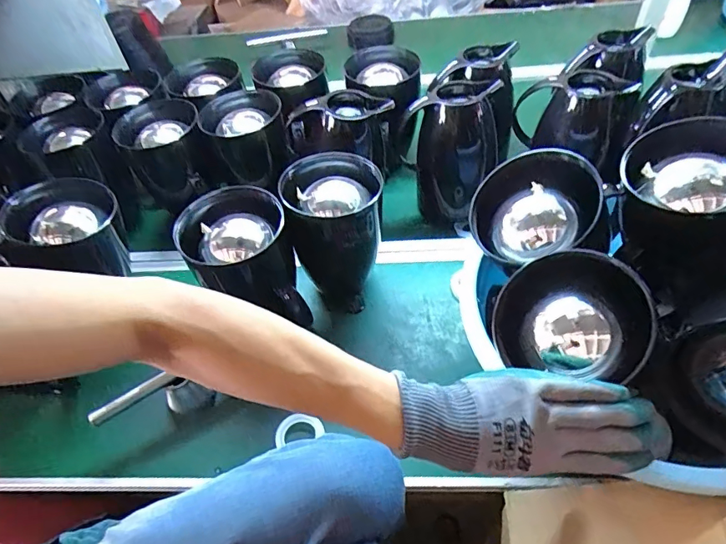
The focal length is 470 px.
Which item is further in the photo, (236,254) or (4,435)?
(4,435)

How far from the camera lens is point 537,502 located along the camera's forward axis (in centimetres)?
46.1

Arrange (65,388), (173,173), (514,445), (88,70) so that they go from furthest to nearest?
(88,70) → (173,173) → (65,388) → (514,445)

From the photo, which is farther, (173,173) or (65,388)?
(173,173)

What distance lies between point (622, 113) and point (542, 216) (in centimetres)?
32.1

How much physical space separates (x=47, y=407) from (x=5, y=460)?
0.396 feet

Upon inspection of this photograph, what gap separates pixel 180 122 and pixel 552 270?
2.053 feet

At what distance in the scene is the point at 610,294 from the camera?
1.365 ft

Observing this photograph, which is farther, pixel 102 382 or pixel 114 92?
pixel 114 92

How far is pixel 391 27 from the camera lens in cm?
126.0

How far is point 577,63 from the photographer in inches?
29.28

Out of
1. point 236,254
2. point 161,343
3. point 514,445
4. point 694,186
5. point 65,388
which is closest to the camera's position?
point 161,343

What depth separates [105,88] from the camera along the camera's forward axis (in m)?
0.866

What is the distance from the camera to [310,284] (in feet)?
2.546

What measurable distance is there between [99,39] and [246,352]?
3.341 feet

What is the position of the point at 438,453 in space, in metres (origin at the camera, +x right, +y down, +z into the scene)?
(0.059, 0.143, 0.367)

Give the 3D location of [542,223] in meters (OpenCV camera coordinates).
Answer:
(0.193, -0.053, 0.501)

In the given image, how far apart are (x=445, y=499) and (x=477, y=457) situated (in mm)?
1031

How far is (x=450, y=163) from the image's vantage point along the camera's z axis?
770mm

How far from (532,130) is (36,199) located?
727mm

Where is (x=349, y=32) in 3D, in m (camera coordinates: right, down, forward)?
(-0.036, -0.647, 1.261)

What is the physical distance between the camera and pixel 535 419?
0.356m

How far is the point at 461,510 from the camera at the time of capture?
124.6 cm
